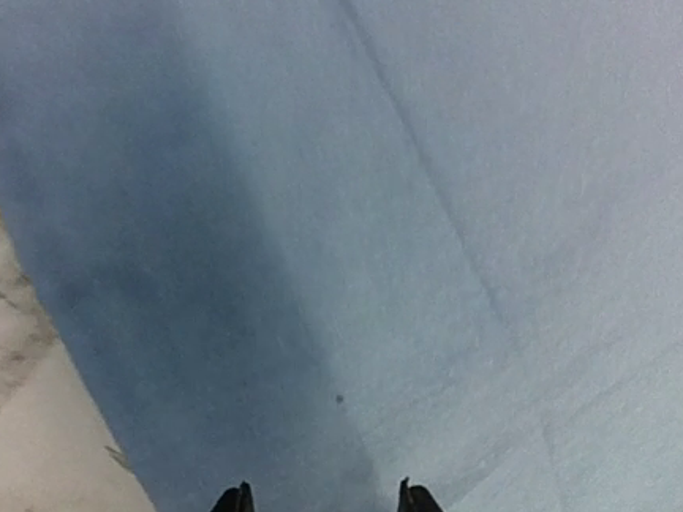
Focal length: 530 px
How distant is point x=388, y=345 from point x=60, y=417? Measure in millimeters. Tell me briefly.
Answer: Taking depth into account, point x=60, y=417 and point x=388, y=345 are 80 millimetres apart.
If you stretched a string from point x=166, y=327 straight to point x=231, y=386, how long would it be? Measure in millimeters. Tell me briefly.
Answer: A straight line from point x=166, y=327 to point x=231, y=386 would be 20 millimetres long.
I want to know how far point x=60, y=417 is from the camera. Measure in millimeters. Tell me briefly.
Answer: The camera is separated from point x=60, y=417 by 109 millimetres.
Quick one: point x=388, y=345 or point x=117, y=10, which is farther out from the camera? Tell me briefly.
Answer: Of point x=117, y=10 and point x=388, y=345, the one with the larger depth is point x=388, y=345.
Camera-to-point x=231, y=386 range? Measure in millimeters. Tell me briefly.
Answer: Looking through the camera, point x=231, y=386 is about 118 millimetres away.
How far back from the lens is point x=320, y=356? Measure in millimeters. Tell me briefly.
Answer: Point x=320, y=356 lies at roughly 122 millimetres from the camera.
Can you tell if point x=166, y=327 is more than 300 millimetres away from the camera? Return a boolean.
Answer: false
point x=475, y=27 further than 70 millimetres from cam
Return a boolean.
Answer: true
